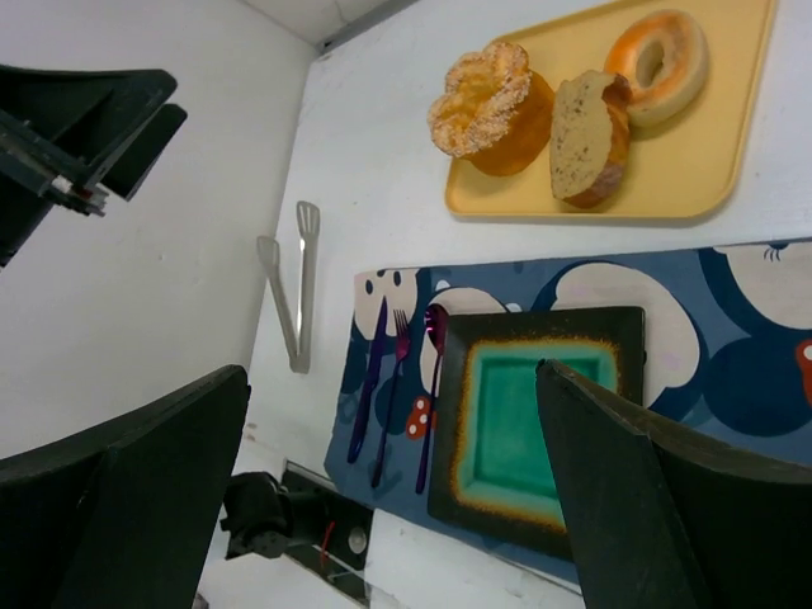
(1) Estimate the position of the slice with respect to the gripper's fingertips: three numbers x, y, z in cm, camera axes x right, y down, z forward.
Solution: 16.2, -18.1, 27.9
